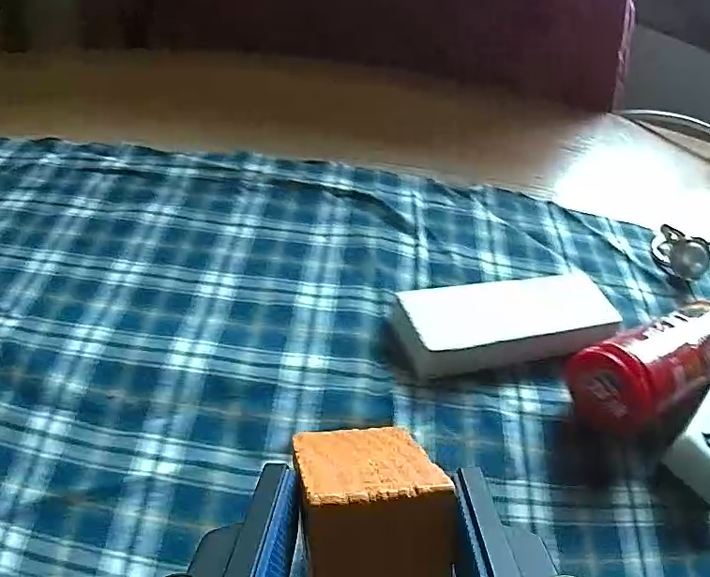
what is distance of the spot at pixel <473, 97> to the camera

around 41.8 cm

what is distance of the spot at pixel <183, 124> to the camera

around 31.5 cm

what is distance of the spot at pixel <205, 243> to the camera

around 23.5 cm

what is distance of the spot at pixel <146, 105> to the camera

around 33.1 cm

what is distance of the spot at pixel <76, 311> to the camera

around 19.5 cm

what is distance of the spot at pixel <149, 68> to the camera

around 38.3 cm

